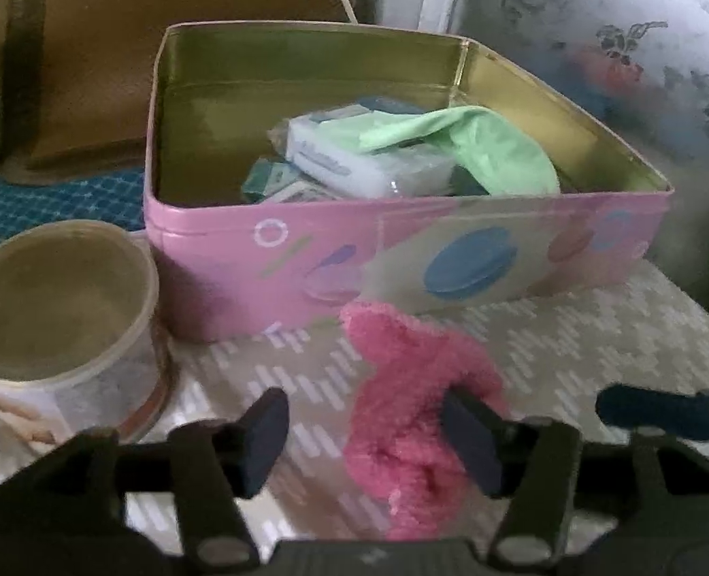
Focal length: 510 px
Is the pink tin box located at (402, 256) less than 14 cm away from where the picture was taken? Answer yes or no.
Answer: No.
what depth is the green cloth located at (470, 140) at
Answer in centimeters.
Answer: I'd say 29.1 cm.
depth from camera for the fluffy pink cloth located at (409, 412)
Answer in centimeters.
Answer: The fluffy pink cloth located at (409, 412) sits about 14.8 cm away.
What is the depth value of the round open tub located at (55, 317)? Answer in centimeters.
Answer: Around 15.0 cm.
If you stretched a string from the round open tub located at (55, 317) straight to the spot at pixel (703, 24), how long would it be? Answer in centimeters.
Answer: I get 49.1 cm.
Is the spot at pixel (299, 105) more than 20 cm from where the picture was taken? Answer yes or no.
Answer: Yes.
